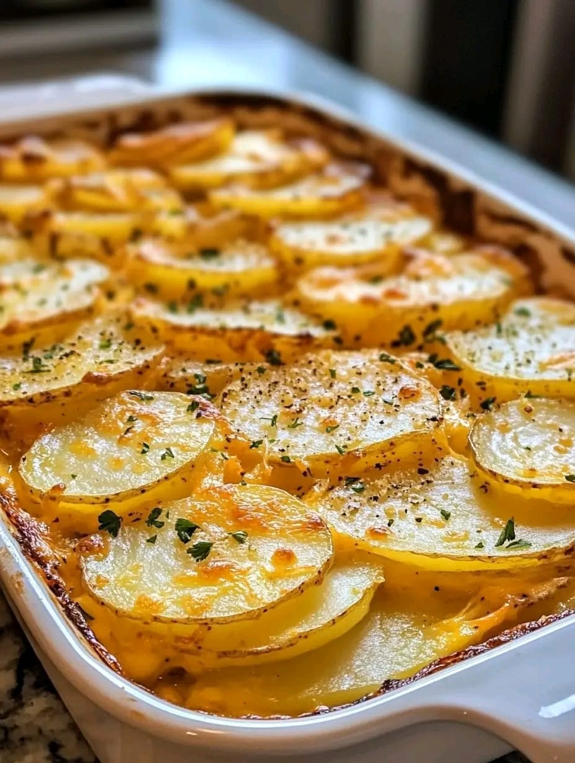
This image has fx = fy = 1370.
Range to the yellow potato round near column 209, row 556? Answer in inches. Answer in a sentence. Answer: It's 13.5 in away.
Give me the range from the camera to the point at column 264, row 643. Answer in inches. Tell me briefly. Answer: Roughly 12.8 in.
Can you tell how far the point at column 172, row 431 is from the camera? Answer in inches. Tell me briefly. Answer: About 15.1 in from the camera.
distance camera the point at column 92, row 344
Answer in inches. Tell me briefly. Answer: Maybe 17.2 in.
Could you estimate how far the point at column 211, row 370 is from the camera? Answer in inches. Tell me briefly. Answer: 16.7 in, roughly.
